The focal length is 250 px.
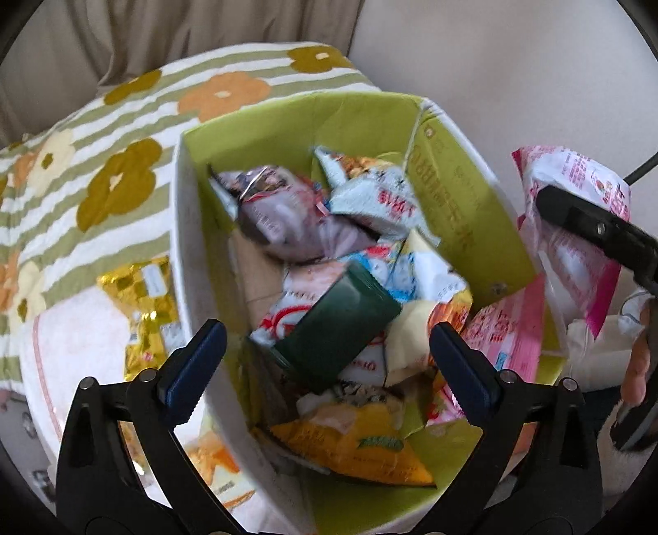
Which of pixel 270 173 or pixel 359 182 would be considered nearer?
pixel 270 173

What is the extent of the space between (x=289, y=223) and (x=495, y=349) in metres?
0.17

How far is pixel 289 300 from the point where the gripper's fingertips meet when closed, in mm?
63

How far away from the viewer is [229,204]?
0.17m

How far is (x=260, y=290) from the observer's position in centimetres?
24.0

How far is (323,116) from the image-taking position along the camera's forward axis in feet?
0.70

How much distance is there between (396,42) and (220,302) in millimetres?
1084

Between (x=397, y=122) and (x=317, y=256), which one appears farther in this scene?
(x=397, y=122)

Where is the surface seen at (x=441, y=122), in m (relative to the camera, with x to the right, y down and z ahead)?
(0.110, -0.129, 0.209)

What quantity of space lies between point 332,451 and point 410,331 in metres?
0.10

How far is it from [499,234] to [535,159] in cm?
10.0

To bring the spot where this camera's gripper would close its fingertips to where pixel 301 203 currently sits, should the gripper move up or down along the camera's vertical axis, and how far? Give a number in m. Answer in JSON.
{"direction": "up", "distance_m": 0.070}

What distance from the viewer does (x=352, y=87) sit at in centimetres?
69.1

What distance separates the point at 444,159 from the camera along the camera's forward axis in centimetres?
22.3

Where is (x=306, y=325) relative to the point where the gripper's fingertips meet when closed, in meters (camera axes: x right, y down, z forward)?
(-0.015, 0.013, 0.035)

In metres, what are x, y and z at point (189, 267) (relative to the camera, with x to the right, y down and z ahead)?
(-0.084, 0.009, 0.136)

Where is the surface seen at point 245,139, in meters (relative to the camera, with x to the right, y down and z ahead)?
(-0.071, -0.096, 0.190)

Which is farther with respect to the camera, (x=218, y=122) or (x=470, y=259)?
(x=470, y=259)

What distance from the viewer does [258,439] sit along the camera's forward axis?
0.12 metres

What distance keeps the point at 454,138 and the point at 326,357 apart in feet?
0.72

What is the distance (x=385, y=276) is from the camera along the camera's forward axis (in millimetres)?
208

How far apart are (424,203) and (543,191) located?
18.9cm

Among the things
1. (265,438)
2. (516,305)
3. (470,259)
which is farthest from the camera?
(470,259)

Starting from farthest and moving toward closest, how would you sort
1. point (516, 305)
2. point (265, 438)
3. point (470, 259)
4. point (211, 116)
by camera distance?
point (211, 116) → point (470, 259) → point (516, 305) → point (265, 438)

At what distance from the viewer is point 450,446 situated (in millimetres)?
141

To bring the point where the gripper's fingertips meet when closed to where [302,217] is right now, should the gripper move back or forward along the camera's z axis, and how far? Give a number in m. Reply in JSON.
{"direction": "forward", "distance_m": 0.041}

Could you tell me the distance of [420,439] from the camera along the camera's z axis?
0.554ft
